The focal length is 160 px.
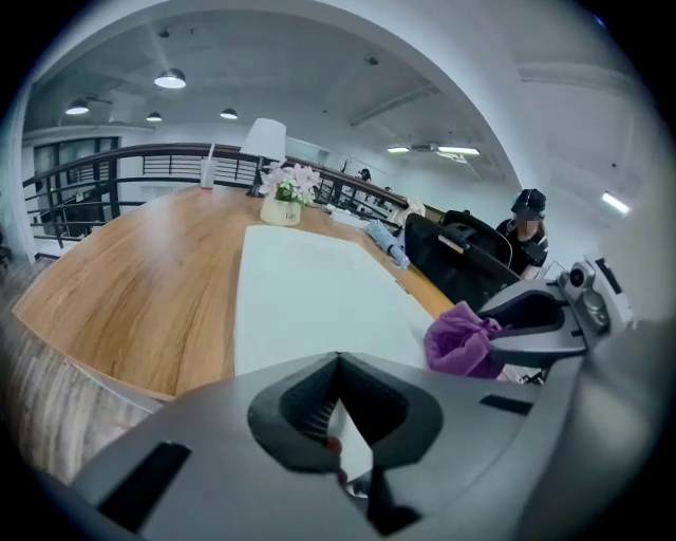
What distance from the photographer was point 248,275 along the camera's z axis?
16.5 centimetres

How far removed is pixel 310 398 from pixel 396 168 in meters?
6.854

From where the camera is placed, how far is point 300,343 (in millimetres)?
126

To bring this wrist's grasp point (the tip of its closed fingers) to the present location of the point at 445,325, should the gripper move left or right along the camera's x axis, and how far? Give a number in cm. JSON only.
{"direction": "right", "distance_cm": 10.3}

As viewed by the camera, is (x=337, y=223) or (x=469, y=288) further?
(x=337, y=223)

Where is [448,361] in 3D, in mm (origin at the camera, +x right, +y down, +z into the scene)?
(101, 81, 116)

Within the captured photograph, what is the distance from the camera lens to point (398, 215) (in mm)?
1309

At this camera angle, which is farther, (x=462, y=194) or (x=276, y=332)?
(x=462, y=194)

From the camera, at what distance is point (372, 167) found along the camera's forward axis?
5203 millimetres

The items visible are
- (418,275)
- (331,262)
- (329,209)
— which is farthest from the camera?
(329,209)

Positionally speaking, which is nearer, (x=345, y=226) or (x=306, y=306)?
(x=306, y=306)

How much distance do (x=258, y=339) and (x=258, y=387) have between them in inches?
2.16

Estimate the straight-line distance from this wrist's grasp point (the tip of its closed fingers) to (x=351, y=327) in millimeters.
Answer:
40

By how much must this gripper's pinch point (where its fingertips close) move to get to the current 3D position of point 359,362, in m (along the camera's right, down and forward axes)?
(0.006, 0.002, -0.021)

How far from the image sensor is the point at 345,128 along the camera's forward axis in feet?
14.170

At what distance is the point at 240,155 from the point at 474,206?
5.277 m

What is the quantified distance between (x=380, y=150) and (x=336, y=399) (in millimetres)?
6851

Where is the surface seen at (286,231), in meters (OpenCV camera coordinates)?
(-0.094, -0.076, 0.286)

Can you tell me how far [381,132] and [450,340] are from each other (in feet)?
22.336

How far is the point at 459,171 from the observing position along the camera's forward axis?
3.593m

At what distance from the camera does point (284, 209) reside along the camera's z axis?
44.6cm

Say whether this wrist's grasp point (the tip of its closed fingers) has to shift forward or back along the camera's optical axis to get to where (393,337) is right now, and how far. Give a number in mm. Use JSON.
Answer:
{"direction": "forward", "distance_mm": 44}

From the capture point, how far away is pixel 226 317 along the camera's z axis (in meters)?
0.172

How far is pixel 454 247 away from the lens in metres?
0.410

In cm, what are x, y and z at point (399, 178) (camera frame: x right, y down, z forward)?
(232.8, -350.9, 519.9)

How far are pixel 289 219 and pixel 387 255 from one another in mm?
353

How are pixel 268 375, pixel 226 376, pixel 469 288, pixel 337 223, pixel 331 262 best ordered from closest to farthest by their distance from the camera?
pixel 268 375 < pixel 226 376 < pixel 331 262 < pixel 469 288 < pixel 337 223
